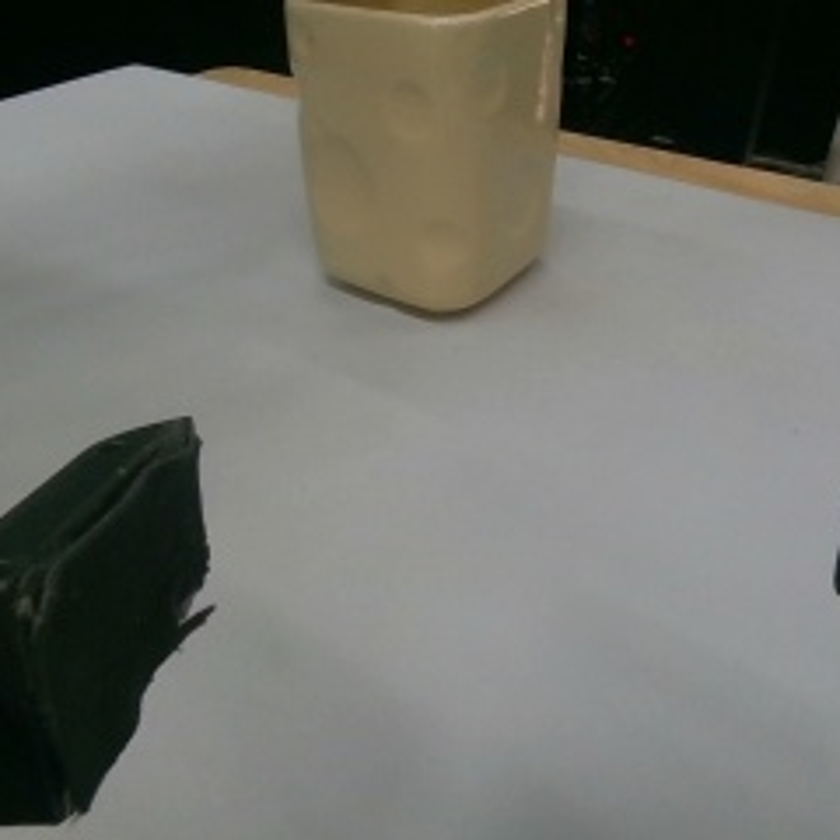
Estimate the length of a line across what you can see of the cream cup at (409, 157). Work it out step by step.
True size ~ 9.9 cm
Edge pixels: (302, 157), (554, 157)
Size in pixels = 554 - 302 = 252 px
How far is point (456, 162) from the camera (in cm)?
26.1
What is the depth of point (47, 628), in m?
0.06
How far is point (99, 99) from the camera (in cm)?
55.1
